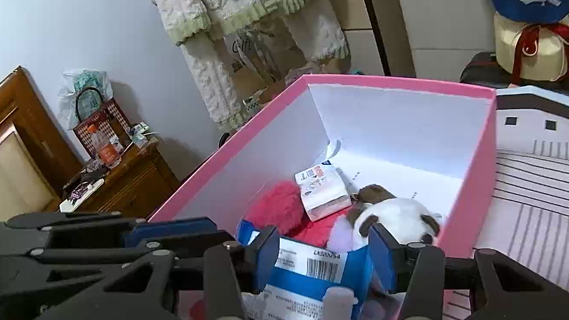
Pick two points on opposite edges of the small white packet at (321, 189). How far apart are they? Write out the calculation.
Physical size ≈ 4.4 cm
Edges: (301, 199), (343, 180)
Size in the image = √((343 - 301)² + (199 - 180)²) = 46 px
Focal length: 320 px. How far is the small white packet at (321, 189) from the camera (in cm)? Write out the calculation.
Depth = focal length · physical size / size in the image = 320 · 4.4 / 46 = 30.6 cm
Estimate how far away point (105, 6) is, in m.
1.055
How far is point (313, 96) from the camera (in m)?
0.361
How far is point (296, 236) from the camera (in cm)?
29.2
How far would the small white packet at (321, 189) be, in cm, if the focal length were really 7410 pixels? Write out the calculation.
Depth = focal length · physical size / size in the image = 7410 · 4.4 / 46 = 708.8 cm
